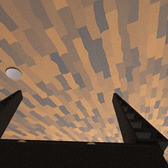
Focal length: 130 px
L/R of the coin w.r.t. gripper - left
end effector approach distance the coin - 3 inches
